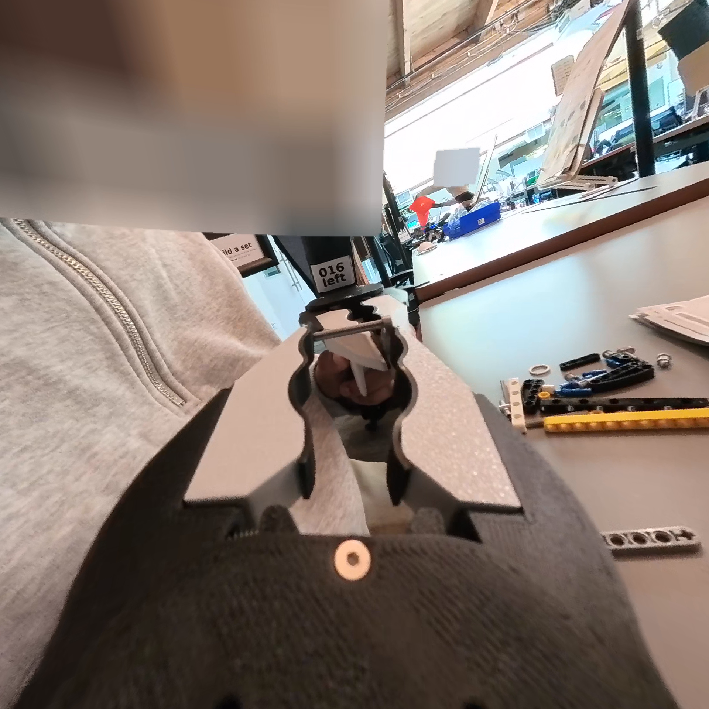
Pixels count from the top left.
Q: Work out how far the point at 525,379 is from the camera's viewpoint.
Options: 274 mm | 135 mm | 33 mm | 67 mm
A: 274 mm
Q: What depth would a depth sensor at the camera report for the point at 209,319?
Options: 392 mm | 145 mm | 238 mm | 645 mm
A: 238 mm
Q: The point at 398,38 is less than 3000 mm from camera, true?
Options: No | Yes
A: No
Q: How far is the point at 226,491 from me, looking through this camera?
Options: 64 mm | 20 mm | 36 mm | 11 mm
A: 64 mm
Q: How far off is the point at 590,162 from whoever took this picture?
Options: 5415 mm | 3359 mm
A: 3359 mm
Q: Work out how far the point at 648,131 is from the camera's viewpoint.
Options: 1156 mm | 683 mm
A: 1156 mm
Q: Give me the depth of the point at 0,586.
Options: 85 mm | 50 mm
A: 85 mm
